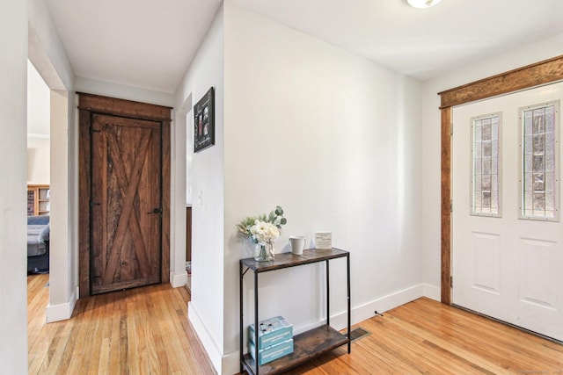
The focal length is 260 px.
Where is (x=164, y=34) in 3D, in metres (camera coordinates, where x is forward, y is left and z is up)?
(2.14, 0.95, 1.25)

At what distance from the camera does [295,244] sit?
1.95 m

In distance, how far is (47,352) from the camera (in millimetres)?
1991

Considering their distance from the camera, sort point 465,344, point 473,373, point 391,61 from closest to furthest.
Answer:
point 473,373 < point 465,344 < point 391,61

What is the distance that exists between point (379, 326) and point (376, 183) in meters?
1.34

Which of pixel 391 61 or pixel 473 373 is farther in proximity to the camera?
pixel 391 61

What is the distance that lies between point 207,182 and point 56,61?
1.53 metres

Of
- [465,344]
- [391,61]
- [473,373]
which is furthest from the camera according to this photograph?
[391,61]

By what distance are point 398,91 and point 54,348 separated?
392 centimetres

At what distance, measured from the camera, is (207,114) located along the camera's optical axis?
6.80ft

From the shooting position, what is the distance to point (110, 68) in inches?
108

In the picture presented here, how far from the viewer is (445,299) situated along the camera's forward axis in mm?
2852

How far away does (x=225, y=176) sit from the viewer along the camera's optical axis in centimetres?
177

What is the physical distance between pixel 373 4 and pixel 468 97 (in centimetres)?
160

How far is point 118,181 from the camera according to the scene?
3.23 meters

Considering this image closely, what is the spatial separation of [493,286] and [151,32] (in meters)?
3.82

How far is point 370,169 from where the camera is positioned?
2596 mm

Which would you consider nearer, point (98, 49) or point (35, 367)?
point (35, 367)

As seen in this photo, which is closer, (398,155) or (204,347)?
(204,347)

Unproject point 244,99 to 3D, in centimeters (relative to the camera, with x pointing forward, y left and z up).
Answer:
(184, 26, 62)

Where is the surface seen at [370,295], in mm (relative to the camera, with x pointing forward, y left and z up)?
(2582, -879, -1066)

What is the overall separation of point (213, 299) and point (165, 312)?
1052mm

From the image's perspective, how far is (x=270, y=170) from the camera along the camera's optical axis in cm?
196
